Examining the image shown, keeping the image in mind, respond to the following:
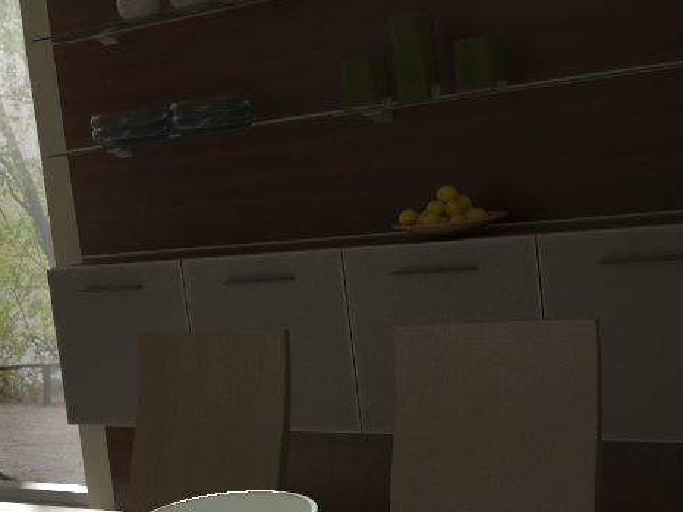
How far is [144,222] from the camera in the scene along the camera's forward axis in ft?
15.5

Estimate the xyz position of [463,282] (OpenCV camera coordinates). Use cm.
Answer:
(34, 8, 372)

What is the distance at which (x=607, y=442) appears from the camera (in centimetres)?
393

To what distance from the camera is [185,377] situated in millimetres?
2496

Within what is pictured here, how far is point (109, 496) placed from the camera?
507 cm

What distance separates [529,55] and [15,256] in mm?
2446

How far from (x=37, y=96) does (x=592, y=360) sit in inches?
133

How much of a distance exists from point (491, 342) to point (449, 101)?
181 centimetres

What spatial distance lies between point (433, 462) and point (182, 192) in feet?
8.54

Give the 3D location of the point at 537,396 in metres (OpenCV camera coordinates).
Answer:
(0.31, 0.23, 2.13)

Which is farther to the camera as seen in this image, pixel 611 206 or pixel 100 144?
pixel 100 144

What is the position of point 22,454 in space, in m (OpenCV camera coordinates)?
(-1.37, 0.85, 5.46)

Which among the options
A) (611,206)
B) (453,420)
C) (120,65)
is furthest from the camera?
(120,65)

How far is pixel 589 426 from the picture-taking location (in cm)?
208

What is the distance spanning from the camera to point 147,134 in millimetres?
4381

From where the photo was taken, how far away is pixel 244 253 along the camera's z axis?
4187mm

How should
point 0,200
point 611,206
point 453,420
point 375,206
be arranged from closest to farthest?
point 453,420 < point 611,206 < point 375,206 < point 0,200

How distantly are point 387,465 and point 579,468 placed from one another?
7.55ft

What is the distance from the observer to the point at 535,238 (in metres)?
3.60

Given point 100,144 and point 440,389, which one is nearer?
point 440,389

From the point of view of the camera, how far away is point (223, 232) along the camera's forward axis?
15.0 feet

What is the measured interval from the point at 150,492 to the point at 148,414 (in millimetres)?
153

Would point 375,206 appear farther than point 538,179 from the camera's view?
Yes
